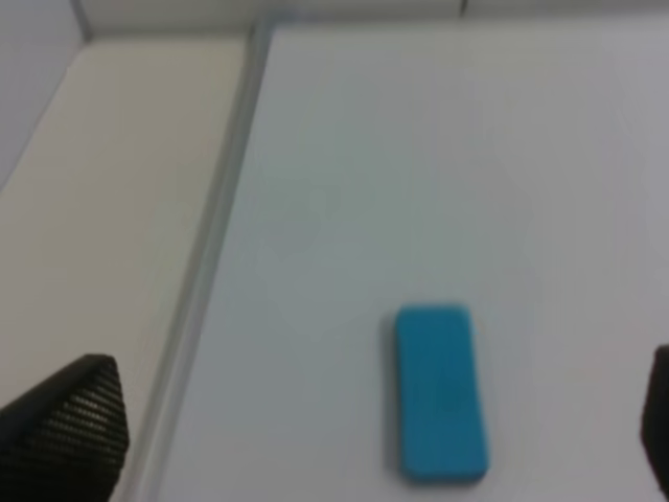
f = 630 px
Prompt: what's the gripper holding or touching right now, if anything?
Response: nothing

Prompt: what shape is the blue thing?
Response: rectangular with rounded corners

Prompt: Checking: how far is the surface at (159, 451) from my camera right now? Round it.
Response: 17 in

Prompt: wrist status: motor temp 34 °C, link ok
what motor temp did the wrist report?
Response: 34 °C

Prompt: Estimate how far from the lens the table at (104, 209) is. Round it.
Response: 23 in

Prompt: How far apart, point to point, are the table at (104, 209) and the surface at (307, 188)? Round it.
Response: 7 in

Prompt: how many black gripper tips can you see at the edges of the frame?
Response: Two black tips are visible, one on each side.

